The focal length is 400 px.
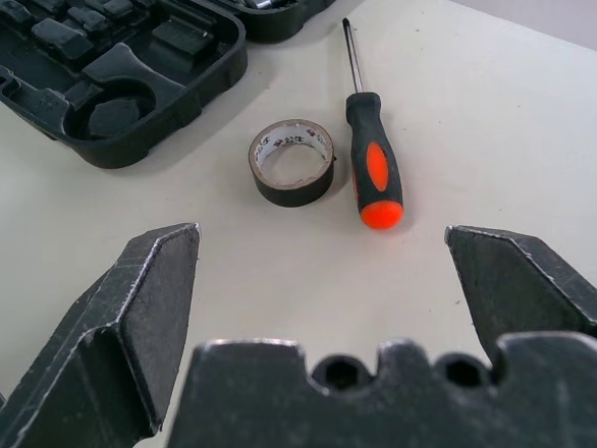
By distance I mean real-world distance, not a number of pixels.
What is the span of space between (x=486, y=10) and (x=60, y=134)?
302 mm

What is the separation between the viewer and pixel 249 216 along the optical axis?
226 millimetres

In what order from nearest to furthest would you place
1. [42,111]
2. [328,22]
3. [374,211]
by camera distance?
[374,211] → [42,111] → [328,22]

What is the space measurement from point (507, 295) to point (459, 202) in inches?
5.80

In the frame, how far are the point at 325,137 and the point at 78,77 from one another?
0.596 ft

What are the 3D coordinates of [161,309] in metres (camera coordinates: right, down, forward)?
(-0.025, 0.015, 0.073)

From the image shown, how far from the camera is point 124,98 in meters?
0.261

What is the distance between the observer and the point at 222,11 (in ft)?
0.905

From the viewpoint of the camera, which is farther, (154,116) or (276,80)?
(276,80)

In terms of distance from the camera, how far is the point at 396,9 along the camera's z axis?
0.308 m

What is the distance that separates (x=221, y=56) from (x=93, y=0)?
0.111 m

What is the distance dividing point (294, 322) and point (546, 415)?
0.150 m

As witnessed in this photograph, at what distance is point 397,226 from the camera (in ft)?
0.704

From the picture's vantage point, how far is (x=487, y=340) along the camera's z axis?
0.284ft

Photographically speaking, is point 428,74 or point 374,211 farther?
point 428,74

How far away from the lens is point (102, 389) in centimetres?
5.9

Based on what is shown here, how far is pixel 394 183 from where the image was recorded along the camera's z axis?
0.209 m

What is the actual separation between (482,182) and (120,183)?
209mm

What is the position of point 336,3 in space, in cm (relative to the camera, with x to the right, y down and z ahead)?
(3.0, -17.6, 32.2)

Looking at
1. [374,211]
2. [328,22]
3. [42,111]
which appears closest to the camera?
[374,211]

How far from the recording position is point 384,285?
19.8cm

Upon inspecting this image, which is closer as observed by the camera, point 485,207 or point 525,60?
point 485,207

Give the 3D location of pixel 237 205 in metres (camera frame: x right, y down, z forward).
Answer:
(-0.034, -0.011, 0.231)
